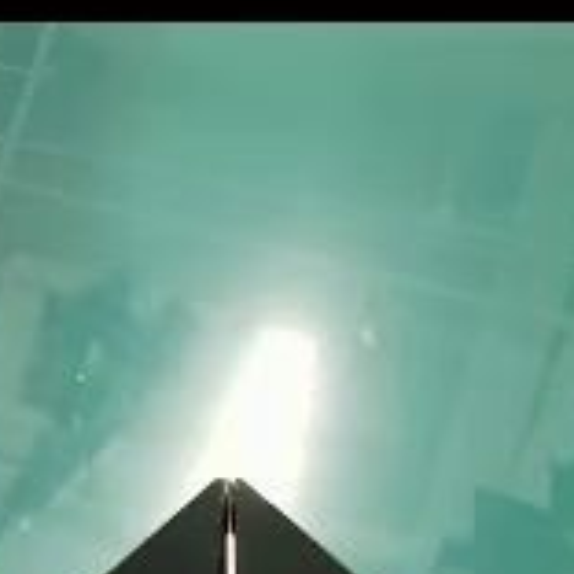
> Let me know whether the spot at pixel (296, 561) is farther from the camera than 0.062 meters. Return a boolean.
true
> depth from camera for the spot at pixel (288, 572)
approximately 11.9 centimeters
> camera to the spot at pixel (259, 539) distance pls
approximately 13.2 centimeters
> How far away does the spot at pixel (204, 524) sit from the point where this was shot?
approximately 13.8 centimeters
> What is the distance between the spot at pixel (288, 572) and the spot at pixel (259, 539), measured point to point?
approximately 1.4 centimeters
